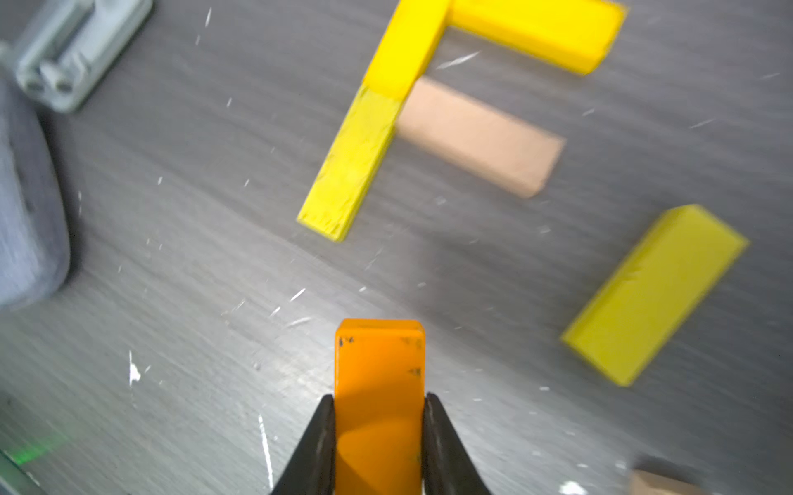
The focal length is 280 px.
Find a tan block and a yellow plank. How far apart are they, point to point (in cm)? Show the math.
Tan block: at (447, 122), depth ≈ 15.8 cm
Yellow plank: at (337, 193), depth ≈ 16.1 cm
Offset in the image plane ≈ 7.4 cm
Depth offset = 16.1 − 15.8 = 0.3 cm
Distance = √(offset in the image plane² + depth offset²) = √(7.4² + 0.3²) = 7.4 cm
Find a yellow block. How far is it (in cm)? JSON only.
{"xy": [689, 248], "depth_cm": 13.4}
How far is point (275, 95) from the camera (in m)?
0.194
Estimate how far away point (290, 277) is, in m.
0.180
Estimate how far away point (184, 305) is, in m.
0.191
